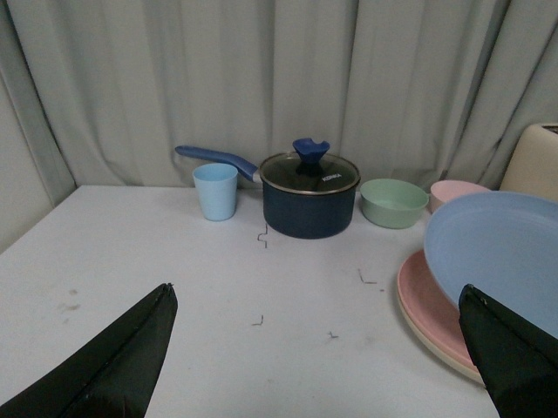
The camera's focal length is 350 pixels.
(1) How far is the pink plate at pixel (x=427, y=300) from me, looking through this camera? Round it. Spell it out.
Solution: forty-three centimetres
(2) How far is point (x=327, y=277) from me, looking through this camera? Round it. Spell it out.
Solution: fifty centimetres
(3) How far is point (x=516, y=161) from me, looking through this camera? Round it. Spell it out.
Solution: sixty-two centimetres
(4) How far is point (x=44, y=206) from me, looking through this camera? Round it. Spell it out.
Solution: sixty-four centimetres
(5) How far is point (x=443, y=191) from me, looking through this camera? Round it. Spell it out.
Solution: sixty-seven centimetres
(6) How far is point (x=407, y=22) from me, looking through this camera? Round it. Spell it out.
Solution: fifty-two centimetres
